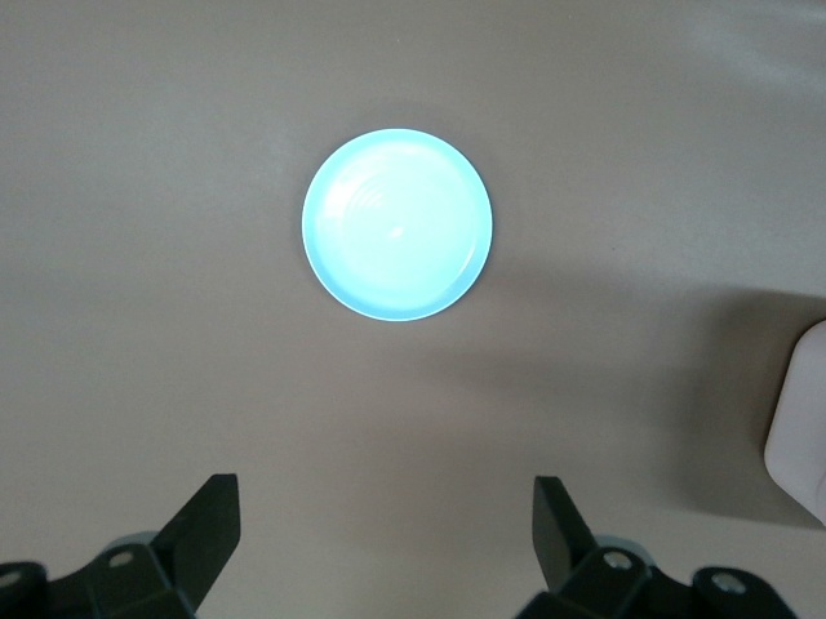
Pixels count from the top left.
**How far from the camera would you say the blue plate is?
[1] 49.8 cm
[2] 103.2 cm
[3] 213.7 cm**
[1] 49.8 cm

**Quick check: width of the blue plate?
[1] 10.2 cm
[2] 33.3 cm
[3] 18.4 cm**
[3] 18.4 cm

